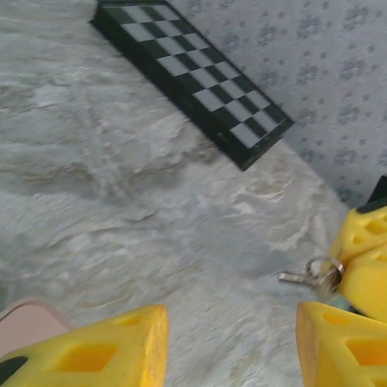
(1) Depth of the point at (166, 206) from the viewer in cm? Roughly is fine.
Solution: about 42 centimetres
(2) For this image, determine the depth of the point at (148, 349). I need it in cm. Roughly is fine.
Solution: about 8 centimetres
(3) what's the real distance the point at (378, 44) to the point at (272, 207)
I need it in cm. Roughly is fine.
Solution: about 36 centimetres
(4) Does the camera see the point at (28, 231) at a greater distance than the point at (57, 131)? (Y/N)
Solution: N
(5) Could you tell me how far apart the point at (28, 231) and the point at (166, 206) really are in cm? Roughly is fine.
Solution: about 15 centimetres
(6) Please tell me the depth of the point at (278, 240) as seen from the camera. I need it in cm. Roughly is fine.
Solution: about 48 centimetres
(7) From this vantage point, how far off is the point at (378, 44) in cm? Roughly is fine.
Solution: about 57 centimetres
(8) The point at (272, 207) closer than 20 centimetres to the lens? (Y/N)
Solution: N
